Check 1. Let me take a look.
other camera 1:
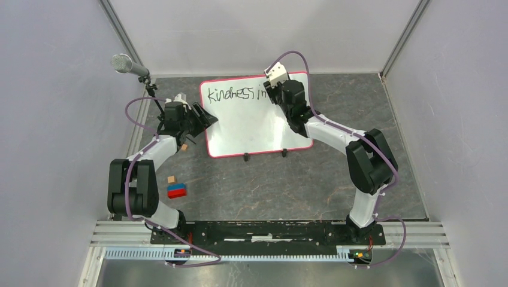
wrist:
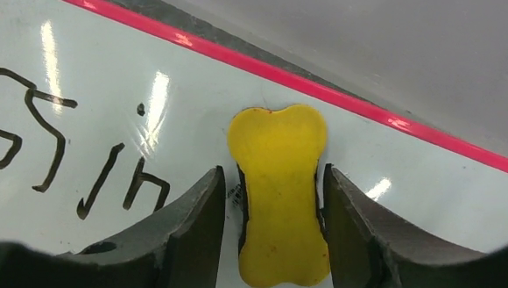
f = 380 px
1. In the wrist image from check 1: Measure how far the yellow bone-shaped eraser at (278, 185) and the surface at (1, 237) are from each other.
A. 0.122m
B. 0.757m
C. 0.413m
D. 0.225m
A
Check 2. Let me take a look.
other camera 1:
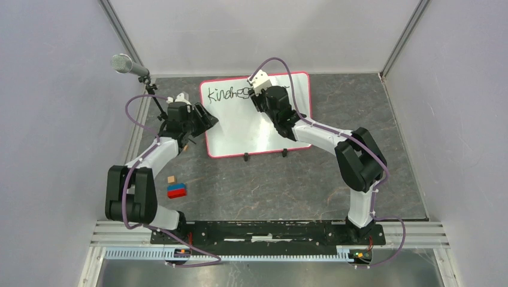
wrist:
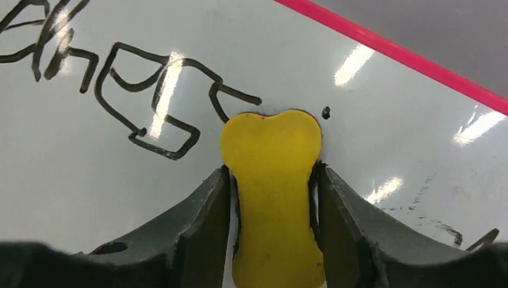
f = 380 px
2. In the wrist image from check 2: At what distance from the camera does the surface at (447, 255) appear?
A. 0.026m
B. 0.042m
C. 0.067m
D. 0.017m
C
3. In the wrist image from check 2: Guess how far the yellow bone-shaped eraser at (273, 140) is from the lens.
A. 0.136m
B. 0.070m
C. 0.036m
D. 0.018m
A
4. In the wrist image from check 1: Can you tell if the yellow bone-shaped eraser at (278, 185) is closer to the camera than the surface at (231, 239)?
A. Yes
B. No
A
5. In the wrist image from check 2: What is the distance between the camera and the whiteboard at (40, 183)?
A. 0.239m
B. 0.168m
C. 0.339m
B
